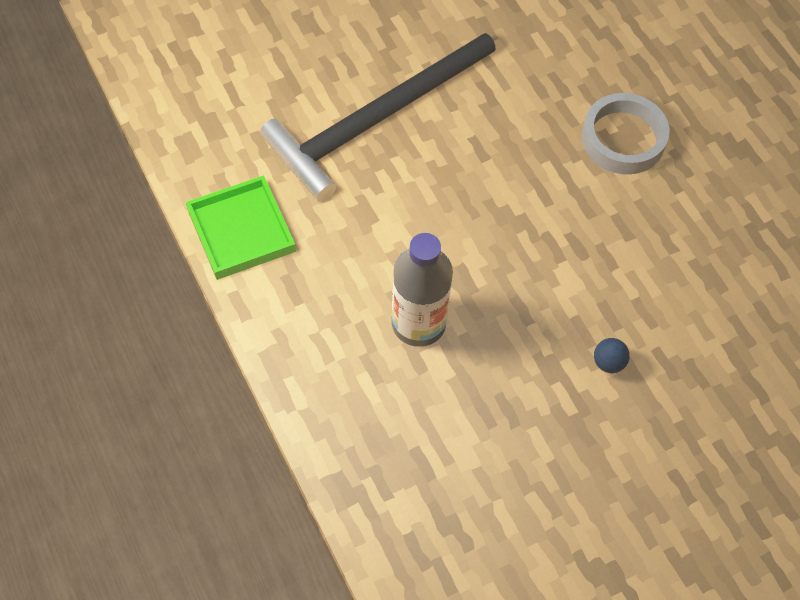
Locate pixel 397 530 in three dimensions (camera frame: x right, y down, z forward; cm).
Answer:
(-0.2, 22.6, 124.7)

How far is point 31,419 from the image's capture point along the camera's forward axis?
7.491ft

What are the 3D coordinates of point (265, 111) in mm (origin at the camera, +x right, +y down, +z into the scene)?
(-156, -219, 1475)

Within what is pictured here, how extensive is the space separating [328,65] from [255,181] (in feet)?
0.631

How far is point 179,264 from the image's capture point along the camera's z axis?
7.997ft

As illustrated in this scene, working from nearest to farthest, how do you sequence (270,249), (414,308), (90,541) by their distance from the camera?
(414,308), (270,249), (90,541)

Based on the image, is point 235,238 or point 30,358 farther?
point 30,358

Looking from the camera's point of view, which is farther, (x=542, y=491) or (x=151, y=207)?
(x=151, y=207)

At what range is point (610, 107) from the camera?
1474 mm

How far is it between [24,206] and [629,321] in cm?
151.0

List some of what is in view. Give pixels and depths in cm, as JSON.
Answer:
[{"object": "tray", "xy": [240, 227], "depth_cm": 139.9}]

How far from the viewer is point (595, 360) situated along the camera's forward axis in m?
1.317

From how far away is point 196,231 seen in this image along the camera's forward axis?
54.91 inches

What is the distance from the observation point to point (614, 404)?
1315 mm

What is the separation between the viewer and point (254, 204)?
4.636 ft

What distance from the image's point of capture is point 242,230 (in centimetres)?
139.7

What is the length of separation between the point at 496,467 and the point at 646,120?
46.7 centimetres

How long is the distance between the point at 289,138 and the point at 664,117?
0.429 meters
